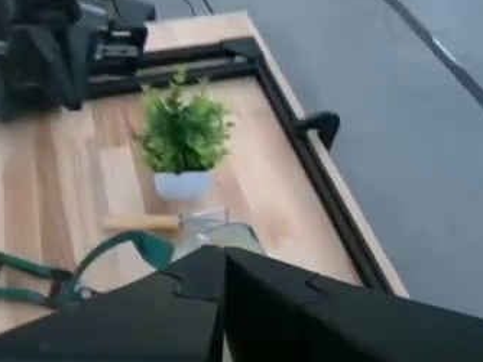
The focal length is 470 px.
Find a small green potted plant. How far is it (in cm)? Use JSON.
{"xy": [185, 135], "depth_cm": 50.3}
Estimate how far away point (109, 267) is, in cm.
55.2
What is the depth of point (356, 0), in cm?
254.5
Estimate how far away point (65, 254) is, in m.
0.560
